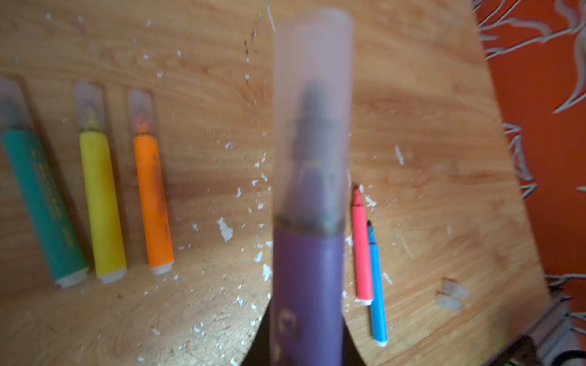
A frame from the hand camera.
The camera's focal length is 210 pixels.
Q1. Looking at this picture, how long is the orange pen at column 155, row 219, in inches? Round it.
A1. ~5 in

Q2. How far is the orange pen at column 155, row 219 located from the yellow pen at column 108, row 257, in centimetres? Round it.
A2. ~3 cm

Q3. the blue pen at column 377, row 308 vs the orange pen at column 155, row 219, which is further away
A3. the blue pen

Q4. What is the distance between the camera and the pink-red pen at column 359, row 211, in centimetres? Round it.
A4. ~24 cm

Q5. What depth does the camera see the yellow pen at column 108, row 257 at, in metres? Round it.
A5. ~0.14 m

